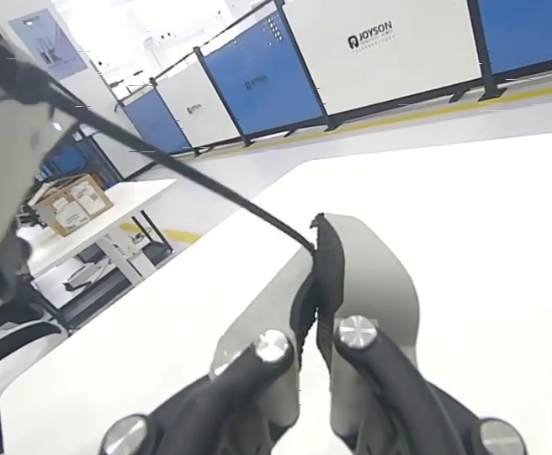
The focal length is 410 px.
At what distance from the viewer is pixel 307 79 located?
3.106 metres

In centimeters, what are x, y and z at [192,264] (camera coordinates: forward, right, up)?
(55.9, -10.8, -5.4)

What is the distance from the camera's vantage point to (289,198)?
59.5cm

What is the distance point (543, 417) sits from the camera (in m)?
0.175

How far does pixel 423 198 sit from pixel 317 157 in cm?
238.4

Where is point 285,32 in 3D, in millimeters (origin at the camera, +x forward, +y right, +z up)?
(2980, 130, 1482)

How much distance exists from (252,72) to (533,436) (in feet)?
11.908

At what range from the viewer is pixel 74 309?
2.462m

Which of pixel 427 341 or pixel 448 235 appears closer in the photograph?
pixel 427 341

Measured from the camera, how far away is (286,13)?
2886mm

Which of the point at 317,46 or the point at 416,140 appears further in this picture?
the point at 317,46

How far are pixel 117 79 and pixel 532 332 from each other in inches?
243.71

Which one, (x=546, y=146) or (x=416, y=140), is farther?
(x=416, y=140)

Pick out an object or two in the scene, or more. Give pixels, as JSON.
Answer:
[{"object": "zip tie", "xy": [172, 163]}]

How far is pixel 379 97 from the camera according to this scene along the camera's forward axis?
2764 millimetres

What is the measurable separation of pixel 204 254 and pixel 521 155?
1.393 feet

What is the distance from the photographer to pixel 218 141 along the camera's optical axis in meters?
4.435

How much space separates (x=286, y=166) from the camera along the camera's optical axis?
9.488 ft
